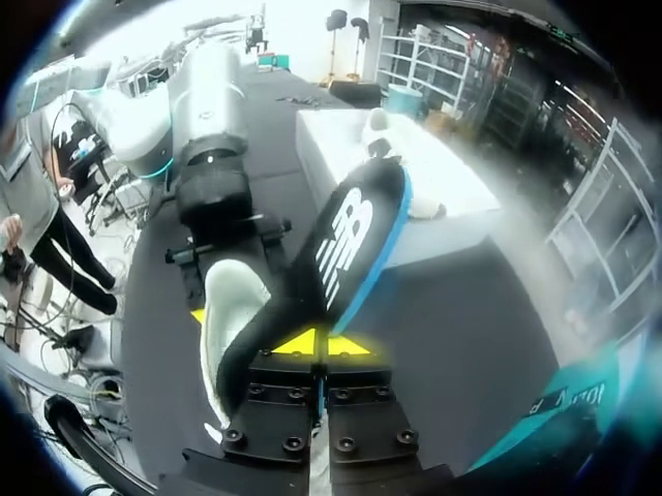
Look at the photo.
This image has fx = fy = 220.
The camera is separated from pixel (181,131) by 0.177 metres.
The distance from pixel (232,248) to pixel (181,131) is 0.148 metres.
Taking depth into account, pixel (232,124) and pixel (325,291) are 0.206 metres apart.
